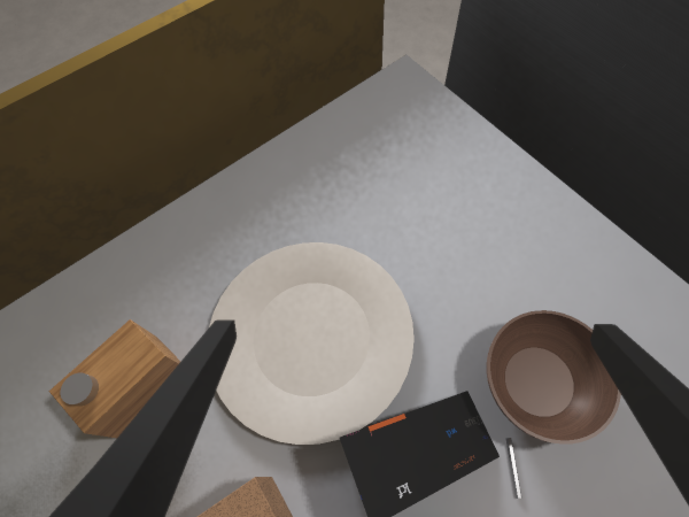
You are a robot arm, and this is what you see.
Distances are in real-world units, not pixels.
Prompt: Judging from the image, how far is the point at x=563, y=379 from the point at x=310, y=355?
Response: 28.3 centimeters.

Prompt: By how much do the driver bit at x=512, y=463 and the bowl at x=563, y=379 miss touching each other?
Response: 2.2 centimeters.

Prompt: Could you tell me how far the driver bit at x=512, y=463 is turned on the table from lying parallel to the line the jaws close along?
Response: 86 degrees.

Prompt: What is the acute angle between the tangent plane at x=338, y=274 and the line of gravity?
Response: 74 degrees.

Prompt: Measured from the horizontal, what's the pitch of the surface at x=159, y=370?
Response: 89 degrees.

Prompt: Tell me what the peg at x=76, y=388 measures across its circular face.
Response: 2.9 centimeters.

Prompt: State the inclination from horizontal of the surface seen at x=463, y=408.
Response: 35 degrees.

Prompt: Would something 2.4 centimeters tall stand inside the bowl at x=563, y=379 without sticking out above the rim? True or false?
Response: True.

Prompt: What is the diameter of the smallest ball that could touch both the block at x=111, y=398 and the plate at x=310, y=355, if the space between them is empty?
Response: 2.5 centimeters.

